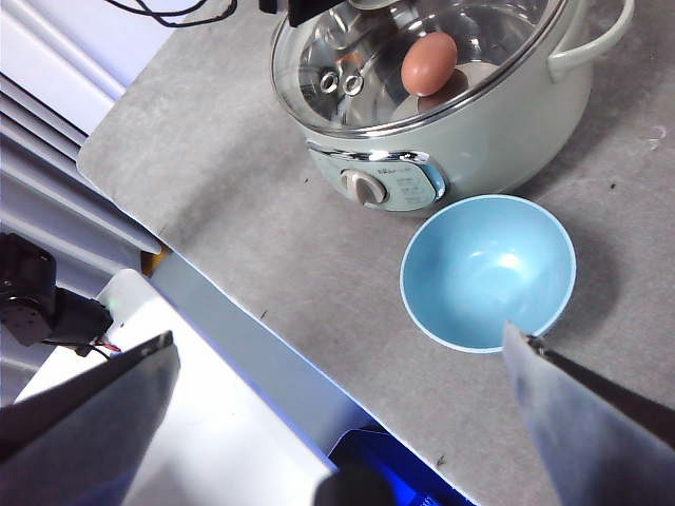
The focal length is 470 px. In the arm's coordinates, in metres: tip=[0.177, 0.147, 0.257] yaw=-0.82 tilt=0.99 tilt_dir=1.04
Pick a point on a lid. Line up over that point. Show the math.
Lid: at (348, 52)
Spot straight below the gripper: (490, 467)
Gap right in the image ≈ -0.058 m
Gap up in the image ≈ 0.343 m
Image right, in the arm's axes = (cos(yaw), sin(yaw)) = (cos(-0.82), sin(-0.82)) = (0.682, -0.731)
Image up, in the arm's axes = (-sin(yaw), cos(yaw)) = (0.731, 0.682)
Move = gap right × image right + gap up × image up = -0.058 × (0.682, -0.731) + 0.343 × (0.731, 0.682) = (0.211, 0.276) m
New position = tip + move = (0.177, 0.147) + (0.211, 0.276) = (0.388, 0.423) m
Length of the move = √(0.211² + 0.276²) = 0.347 m
Lined up before the move (within 0.02 m)? 0.347 ≥ 0.02, so no
